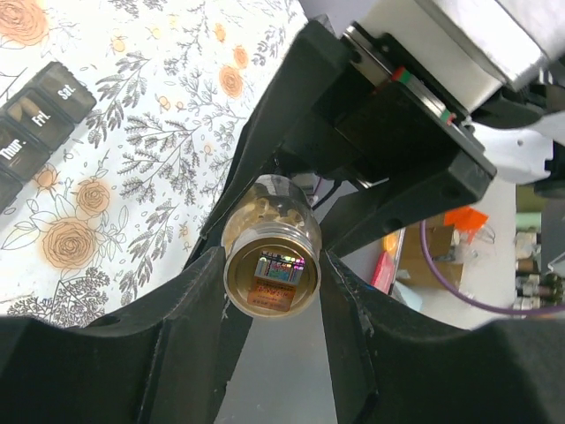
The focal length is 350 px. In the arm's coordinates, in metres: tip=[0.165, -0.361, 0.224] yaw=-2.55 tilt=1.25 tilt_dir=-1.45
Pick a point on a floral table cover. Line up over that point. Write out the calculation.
Floral table cover: pixel (101, 230)
Where the gripper would land: (272, 257)
Gap right in the picture ≈ 0.026 m (measured parallel to the ground, though from here the point appears left of the landing spot)
Gap up in the picture ≈ 0.023 m
Picture right, in the arm's axes = (cos(yaw), sin(yaw)) = (cos(-2.55), sin(-2.55)) = (-0.830, -0.558)
Picture up, in the arm's axes = (-sin(yaw), cos(yaw)) = (0.558, -0.830)
Move = gap right × picture right + gap up × picture up = 0.026 × (-0.830, -0.558) + 0.023 × (0.558, -0.830) = (-0.009, -0.034) m
New position = tip + move = (0.165, -0.361) + (-0.009, -0.034) = (0.156, -0.395) m
Length of the move = √((-0.009)² + (-0.034)²) = 0.035 m
Lined up to begin with (within 0.02 m)? 0.035 ≥ 0.02, so no
